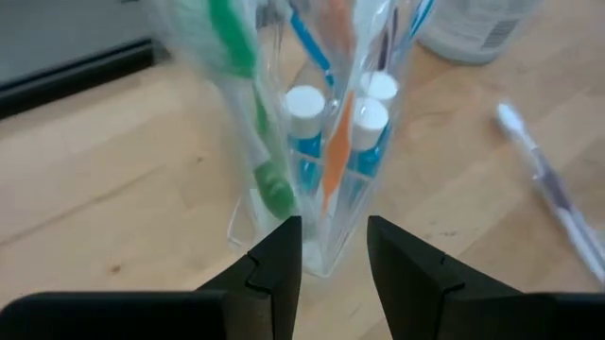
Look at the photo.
finger-to-white lid @ (305,100) gap (millimetres) ... 78
the toothbrush @ (582,237) left/right of gripper ... right
depth at the toothbrush @ (582,237) (millimetres) ... 231
wrist cam up-down from the gripper axis to the toothbrush @ (582,237) (millimetres) ... 70 down
